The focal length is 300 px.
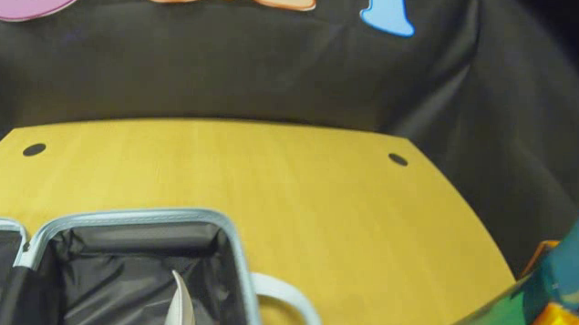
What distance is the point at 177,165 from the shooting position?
19.01 inches

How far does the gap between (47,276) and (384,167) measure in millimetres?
667

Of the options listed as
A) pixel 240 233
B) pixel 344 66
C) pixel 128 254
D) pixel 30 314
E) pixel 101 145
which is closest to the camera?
pixel 30 314

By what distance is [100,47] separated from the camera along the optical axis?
46.6cm

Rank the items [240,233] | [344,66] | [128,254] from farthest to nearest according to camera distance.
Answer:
[344,66], [240,233], [128,254]

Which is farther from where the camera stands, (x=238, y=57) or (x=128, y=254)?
(x=238, y=57)

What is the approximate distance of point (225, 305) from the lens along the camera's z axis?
246 millimetres

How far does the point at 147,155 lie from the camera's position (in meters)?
0.494

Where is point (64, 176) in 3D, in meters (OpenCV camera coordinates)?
(-0.378, 0.009, 0.391)

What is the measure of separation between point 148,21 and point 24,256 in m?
0.520

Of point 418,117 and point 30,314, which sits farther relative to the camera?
point 418,117

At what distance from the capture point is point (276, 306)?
0.282 m

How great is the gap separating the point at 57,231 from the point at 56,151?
334 mm

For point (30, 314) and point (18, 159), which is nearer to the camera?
point (30, 314)

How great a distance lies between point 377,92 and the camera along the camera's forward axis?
74.7 cm

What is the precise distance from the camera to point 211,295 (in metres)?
0.262

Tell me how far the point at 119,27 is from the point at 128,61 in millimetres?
89

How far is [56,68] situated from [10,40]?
14.7 centimetres

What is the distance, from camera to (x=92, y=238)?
24.9 cm

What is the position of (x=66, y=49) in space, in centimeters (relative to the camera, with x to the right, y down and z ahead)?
(-41.1, -30.4, 43.7)

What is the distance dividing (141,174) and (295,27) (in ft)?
1.553

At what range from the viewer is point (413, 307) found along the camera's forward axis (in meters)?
0.336

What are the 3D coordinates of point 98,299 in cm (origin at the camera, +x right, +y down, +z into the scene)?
(-18.6, 15.6, 21.5)
